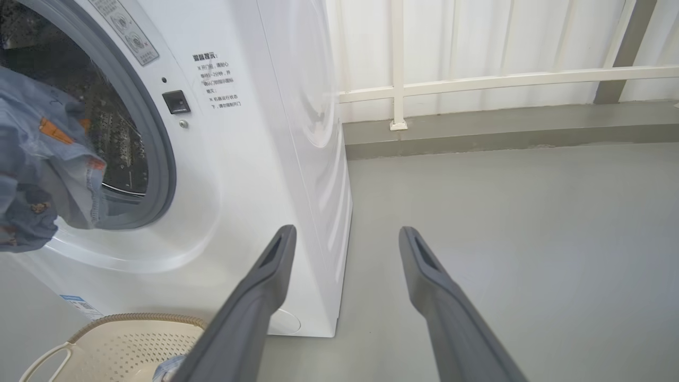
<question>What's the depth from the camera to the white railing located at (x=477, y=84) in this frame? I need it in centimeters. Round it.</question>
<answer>I'd say 93 cm.</answer>
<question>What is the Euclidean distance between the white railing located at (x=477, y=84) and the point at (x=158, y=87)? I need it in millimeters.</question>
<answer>Estimated: 998 mm.</answer>
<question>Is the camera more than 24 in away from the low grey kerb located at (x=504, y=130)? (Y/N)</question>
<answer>Y</answer>
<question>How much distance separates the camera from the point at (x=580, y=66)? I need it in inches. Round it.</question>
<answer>The camera is 35 in from the point at (x=580, y=66).</answer>
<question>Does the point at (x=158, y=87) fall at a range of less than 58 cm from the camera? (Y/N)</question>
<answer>Y</answer>
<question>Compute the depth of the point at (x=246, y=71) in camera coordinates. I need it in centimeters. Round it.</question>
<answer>It's 21 cm away.</answer>
